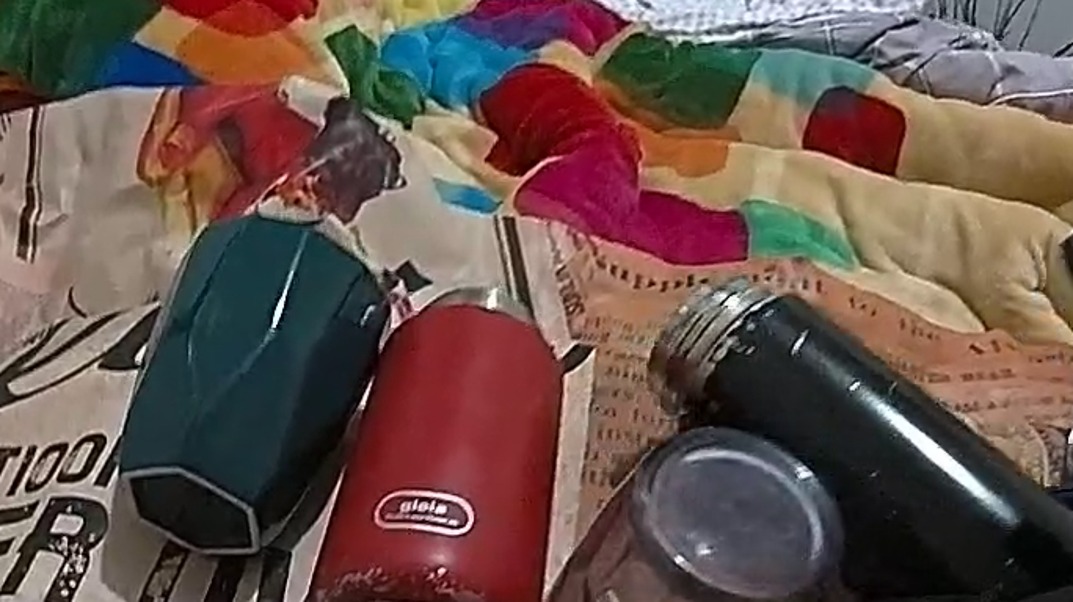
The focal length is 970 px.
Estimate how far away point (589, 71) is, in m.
0.755
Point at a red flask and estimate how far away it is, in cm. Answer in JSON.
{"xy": [447, 491], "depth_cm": 23.8}
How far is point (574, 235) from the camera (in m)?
0.559
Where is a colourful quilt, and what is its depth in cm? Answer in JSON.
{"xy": [440, 29], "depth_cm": 81.2}
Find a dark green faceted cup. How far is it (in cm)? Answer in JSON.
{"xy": [251, 397], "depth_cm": 26.3}
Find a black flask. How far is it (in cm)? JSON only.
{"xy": [863, 420], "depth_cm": 23.3}
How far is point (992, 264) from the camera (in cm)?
60.3
